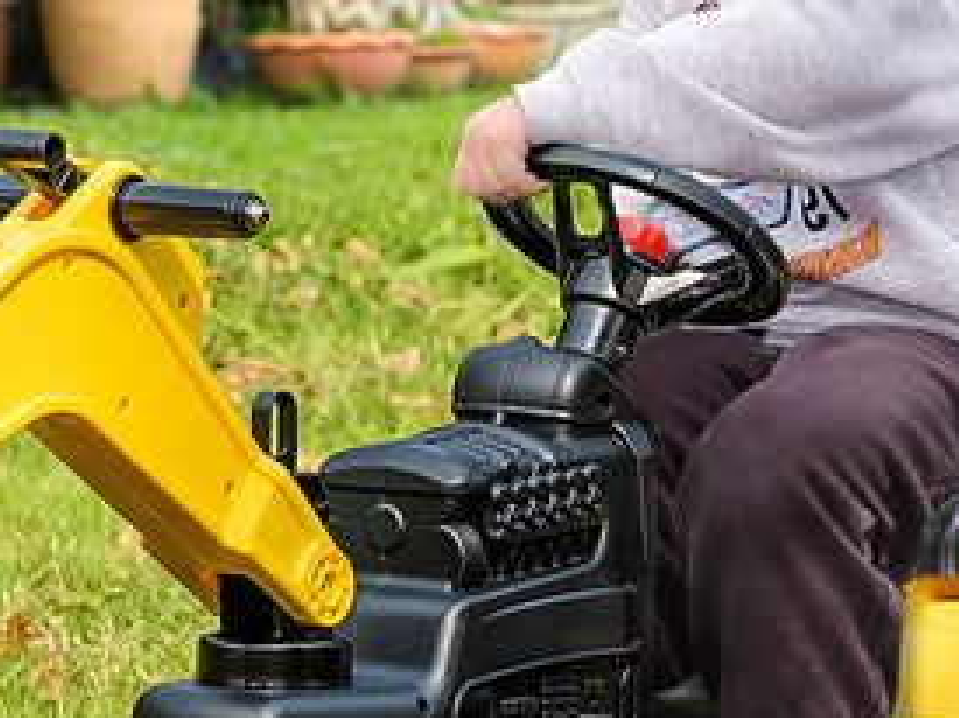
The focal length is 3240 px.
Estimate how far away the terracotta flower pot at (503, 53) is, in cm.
1071.1
